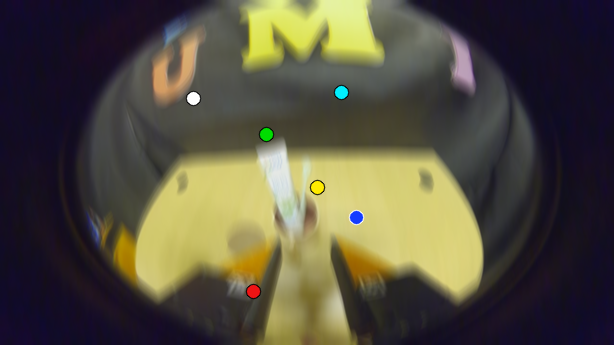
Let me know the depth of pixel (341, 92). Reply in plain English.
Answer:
About 30.8 cm from the camera.
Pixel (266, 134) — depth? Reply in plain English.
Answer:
Maybe 43.1 cm.
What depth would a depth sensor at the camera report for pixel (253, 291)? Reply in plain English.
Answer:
Its depth is about 6.3 cm.
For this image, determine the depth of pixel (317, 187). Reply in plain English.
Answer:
The camera is 38.6 cm from pixel (317, 187).
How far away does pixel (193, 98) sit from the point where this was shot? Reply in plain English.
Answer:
Roughly 31.3 cm from the viewpoint.
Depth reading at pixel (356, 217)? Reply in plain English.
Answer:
I'd estimate 31.5 cm.
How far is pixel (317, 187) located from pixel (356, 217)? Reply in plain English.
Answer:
Roughly 12.6 cm in a straight line.
